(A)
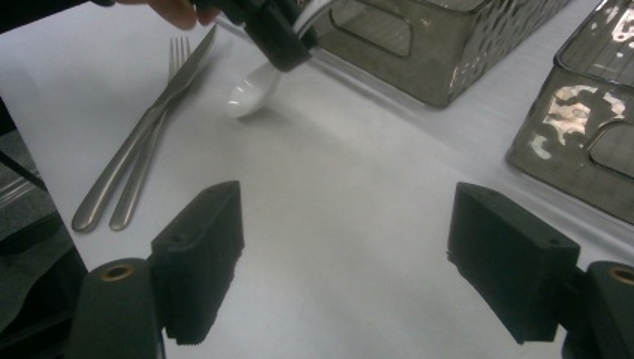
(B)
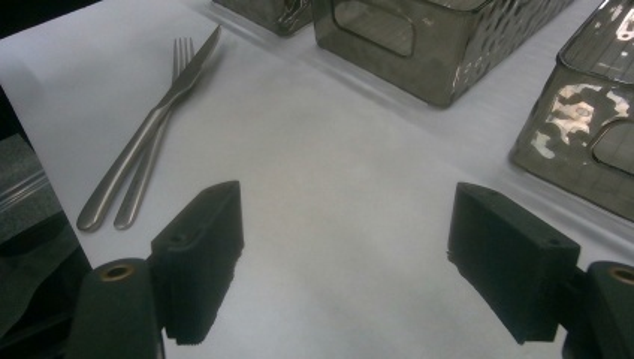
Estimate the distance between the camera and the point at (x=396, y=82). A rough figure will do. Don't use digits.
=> Twenty-seven centimetres
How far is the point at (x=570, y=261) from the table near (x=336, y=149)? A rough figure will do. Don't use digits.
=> Eighteen centimetres
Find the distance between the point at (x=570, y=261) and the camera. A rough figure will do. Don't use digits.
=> Seven centimetres
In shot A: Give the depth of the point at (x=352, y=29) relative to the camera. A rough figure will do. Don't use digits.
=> Twenty-six centimetres
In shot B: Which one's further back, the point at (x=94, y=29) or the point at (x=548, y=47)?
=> The point at (x=94, y=29)
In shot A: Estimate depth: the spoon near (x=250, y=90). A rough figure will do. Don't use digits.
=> Twenty-seven centimetres
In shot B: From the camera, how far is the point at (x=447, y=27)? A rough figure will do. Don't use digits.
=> Twenty centimetres
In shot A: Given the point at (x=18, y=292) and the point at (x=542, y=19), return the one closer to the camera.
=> The point at (x=18, y=292)
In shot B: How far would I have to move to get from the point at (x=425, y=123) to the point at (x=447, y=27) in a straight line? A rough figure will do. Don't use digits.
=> Seven centimetres
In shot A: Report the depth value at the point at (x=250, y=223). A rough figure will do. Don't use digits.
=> Twenty-one centimetres
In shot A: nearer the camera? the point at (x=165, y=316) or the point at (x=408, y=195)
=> The point at (x=165, y=316)
